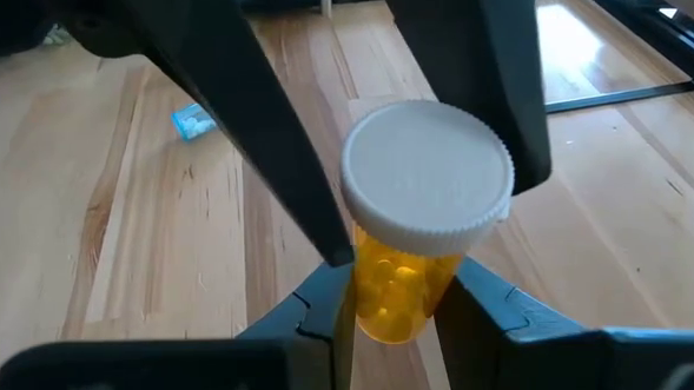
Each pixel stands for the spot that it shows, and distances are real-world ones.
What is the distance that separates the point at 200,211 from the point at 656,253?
11.41 inches

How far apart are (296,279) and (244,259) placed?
0.035m

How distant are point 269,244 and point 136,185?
11.0cm

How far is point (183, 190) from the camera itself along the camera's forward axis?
26.6 cm

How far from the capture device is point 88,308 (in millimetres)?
214

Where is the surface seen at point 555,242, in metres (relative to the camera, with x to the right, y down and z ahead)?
(0.131, 0.030, 0.235)

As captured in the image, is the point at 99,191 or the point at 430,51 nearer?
the point at 430,51

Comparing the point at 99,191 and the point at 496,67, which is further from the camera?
the point at 99,191

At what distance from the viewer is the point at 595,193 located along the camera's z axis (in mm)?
257

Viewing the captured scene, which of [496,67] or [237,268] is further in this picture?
[237,268]

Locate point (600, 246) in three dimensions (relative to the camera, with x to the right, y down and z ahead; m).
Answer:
(0.158, 0.032, 0.232)

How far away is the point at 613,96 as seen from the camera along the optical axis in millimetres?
323

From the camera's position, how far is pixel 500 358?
0.060m

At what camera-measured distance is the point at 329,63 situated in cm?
36.0

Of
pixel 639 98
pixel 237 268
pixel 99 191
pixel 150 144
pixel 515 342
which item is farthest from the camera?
pixel 639 98

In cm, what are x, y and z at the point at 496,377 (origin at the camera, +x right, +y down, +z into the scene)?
(2.4, 3.0, 6.1)

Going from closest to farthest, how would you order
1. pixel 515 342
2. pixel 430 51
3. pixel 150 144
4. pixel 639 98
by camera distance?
pixel 515 342, pixel 430 51, pixel 150 144, pixel 639 98

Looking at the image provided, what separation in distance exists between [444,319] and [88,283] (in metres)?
0.223

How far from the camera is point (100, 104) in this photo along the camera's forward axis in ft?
1.068

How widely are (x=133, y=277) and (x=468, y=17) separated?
23.1 centimetres

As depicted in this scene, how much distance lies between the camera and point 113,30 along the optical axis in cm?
9.2

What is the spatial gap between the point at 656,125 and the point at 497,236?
18.6cm

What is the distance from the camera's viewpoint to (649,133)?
0.961ft
